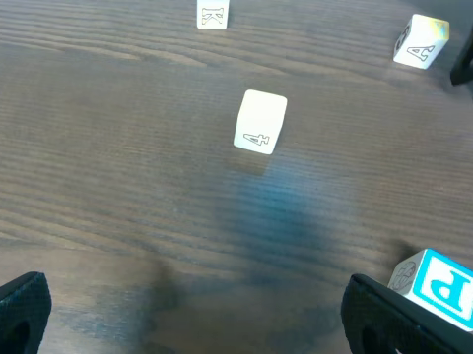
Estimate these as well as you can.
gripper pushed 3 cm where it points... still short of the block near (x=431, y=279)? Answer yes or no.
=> Yes.
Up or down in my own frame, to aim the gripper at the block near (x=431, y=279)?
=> Down.
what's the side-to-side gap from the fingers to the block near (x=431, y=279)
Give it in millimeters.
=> Right: 119 mm.
